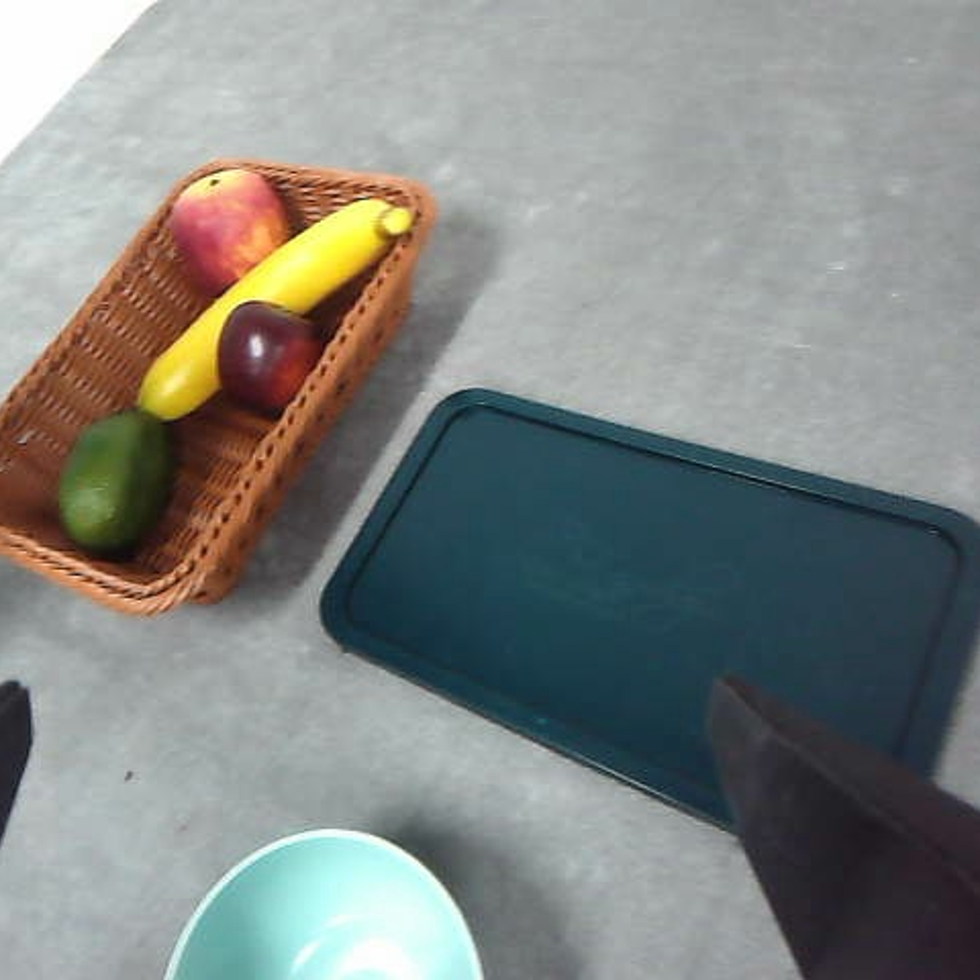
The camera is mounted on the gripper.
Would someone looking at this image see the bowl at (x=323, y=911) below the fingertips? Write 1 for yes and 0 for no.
1
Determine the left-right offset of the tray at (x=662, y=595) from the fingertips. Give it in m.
0.131 m right
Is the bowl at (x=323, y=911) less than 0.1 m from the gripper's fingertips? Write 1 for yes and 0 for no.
0
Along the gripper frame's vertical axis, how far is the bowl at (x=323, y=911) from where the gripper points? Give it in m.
0.225 m down
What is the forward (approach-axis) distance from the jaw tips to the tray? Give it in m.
0.263 m
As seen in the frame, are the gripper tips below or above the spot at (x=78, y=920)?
above
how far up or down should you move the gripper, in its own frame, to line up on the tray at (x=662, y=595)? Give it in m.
0.122 m down
